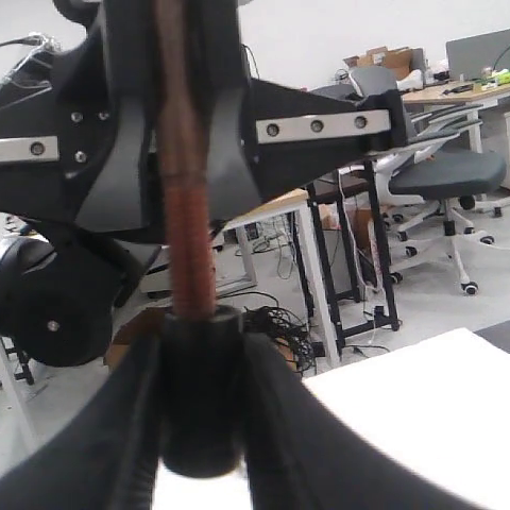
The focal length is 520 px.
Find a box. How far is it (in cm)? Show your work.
Position in the image: (393, 58)
Endpoints: (344, 61), (410, 64)
Apparent size = √((410 - 344)² + (64 - 61)²) = 66 px
Actual size ≈ 53.6 cm
Distance from the camera = focal length · actual size / apparent size = 520 · 53.6 / 66 = 422.3 cm
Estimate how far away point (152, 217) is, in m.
0.154
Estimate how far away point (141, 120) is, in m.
0.105
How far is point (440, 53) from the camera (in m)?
4.157
